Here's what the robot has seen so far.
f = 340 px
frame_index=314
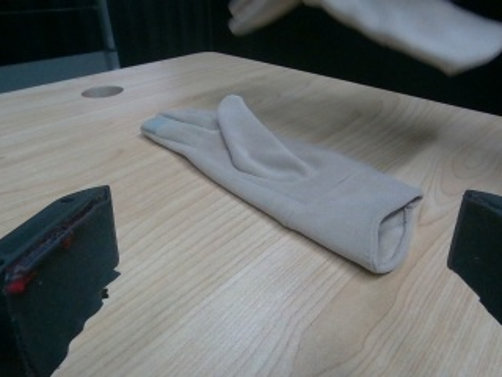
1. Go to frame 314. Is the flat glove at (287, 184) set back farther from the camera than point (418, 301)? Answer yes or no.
Yes
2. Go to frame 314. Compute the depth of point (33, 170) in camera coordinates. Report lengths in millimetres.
Around 261 mm
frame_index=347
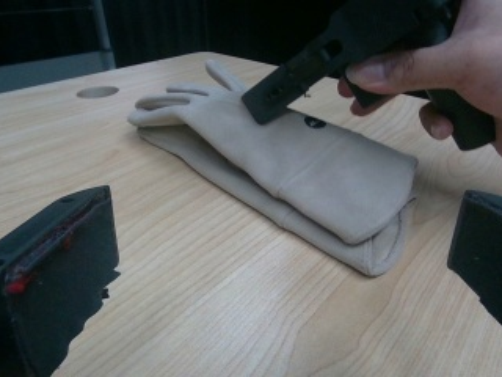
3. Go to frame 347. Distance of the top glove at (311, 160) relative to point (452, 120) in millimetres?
Around 85 mm
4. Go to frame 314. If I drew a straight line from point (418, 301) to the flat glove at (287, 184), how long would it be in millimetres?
Around 115 mm
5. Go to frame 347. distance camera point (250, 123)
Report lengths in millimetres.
Around 234 mm
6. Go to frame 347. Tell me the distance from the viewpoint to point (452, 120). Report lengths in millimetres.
Around 197 mm
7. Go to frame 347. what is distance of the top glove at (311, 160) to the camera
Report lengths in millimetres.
Around 212 mm
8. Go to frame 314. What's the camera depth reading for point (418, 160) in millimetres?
Around 276 mm
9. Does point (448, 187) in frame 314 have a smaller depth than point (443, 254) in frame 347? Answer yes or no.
No
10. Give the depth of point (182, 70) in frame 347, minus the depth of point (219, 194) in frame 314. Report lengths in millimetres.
277 mm
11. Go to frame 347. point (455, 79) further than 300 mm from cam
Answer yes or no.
No
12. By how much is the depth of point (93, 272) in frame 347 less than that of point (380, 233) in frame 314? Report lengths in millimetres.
120 mm
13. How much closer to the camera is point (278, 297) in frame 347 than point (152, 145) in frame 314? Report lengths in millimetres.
137 mm
